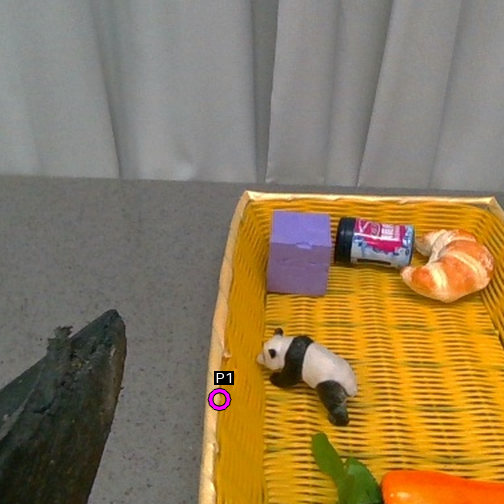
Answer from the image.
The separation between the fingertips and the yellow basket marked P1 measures 257 mm.
